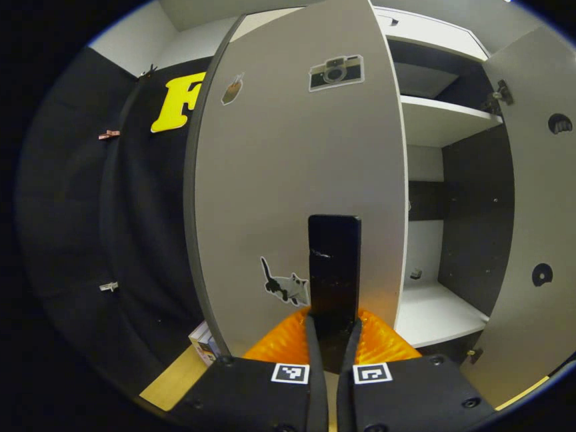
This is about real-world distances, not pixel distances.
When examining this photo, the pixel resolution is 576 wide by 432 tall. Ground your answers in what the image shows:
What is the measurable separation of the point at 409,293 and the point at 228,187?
54.4 cm

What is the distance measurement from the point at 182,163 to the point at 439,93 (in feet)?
2.857

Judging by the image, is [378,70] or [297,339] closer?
[297,339]

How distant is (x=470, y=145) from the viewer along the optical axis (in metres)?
0.319

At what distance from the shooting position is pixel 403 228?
12.4 centimetres

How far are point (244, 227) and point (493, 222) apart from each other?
1.414ft

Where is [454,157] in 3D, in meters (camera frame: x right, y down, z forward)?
(0.412, -0.172, 0.397)

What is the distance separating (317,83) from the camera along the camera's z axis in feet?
0.506

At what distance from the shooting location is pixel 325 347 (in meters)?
0.111

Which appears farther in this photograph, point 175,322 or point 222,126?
point 175,322

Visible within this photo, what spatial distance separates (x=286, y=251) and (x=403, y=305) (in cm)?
42.7

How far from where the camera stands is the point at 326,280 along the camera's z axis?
0.366 ft

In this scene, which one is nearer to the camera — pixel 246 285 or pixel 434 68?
pixel 246 285

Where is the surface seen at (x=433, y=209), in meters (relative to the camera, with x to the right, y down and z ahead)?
(0.401, -0.018, 0.491)

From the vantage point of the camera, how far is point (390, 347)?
0.075 m

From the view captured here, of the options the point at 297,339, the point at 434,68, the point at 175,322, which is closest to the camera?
the point at 297,339

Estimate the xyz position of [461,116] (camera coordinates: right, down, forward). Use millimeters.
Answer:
(289, -200, 237)

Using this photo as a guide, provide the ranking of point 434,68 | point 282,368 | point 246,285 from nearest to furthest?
1. point 282,368
2. point 246,285
3. point 434,68

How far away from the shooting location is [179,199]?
0.708 metres

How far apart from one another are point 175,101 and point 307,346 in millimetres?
969

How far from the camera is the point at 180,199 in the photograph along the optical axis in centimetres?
70.8

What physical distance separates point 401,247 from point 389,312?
5.9 centimetres

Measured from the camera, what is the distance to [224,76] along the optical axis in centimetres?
23.3
